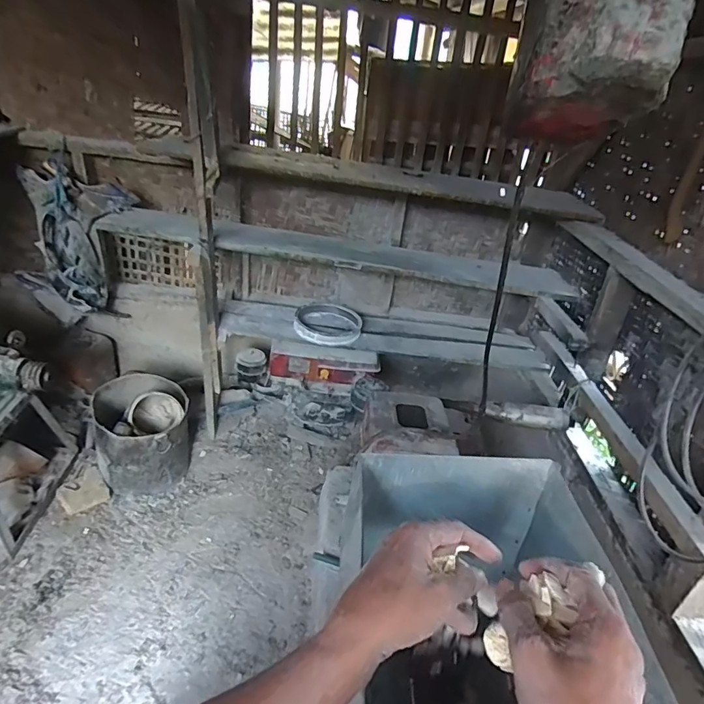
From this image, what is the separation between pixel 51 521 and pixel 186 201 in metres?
1.257

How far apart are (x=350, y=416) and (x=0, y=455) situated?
1.290 meters

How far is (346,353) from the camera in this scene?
1869mm

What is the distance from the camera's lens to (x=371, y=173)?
1552mm

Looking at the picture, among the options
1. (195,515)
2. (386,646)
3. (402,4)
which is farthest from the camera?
(195,515)

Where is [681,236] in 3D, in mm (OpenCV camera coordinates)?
(840, -293, 1181)

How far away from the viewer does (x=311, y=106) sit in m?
1.649

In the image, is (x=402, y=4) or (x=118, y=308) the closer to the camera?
(x=402, y=4)

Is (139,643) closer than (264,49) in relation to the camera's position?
Yes

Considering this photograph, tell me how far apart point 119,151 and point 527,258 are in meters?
1.649

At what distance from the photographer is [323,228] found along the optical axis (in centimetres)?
196.6

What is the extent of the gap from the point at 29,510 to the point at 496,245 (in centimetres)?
202.4

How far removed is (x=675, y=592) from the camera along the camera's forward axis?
1052 millimetres

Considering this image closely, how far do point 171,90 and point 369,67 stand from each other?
676mm

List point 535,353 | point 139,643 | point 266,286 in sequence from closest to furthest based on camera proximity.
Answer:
point 139,643, point 535,353, point 266,286

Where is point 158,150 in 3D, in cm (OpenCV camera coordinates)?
(-58.6, -60.8, 140.0)

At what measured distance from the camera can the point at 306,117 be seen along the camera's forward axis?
65.66 inches

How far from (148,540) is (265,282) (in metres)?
1.134

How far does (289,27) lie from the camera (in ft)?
4.894

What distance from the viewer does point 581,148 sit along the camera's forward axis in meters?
1.617

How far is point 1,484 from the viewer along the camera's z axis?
1590 mm

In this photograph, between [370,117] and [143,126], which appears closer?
[370,117]

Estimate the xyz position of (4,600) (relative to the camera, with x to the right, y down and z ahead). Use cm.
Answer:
(-99.2, 70.9, 132.4)
